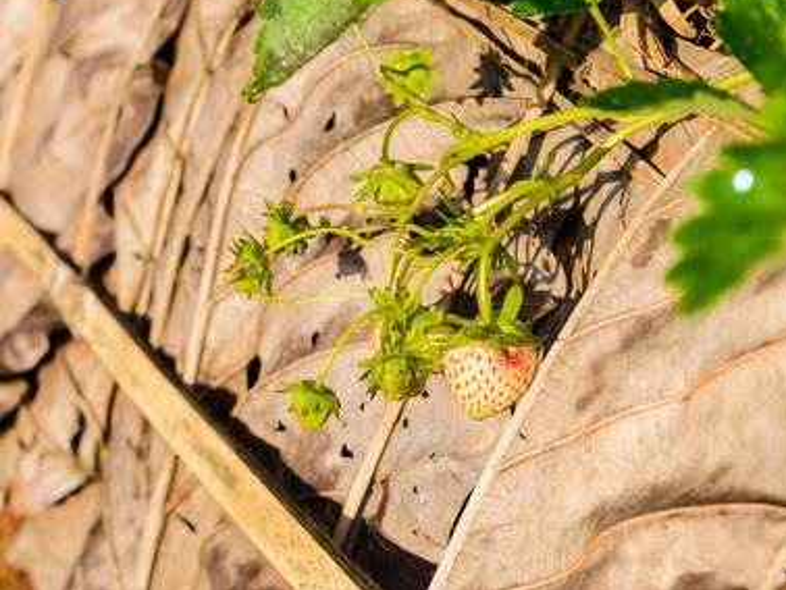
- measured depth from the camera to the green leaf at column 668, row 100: 25 centimeters
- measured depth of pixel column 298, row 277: 41 centimeters
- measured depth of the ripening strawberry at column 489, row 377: 32 centimeters
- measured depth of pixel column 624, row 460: 31 centimeters
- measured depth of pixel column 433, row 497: 36 centimeters
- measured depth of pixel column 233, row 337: 44 centimeters
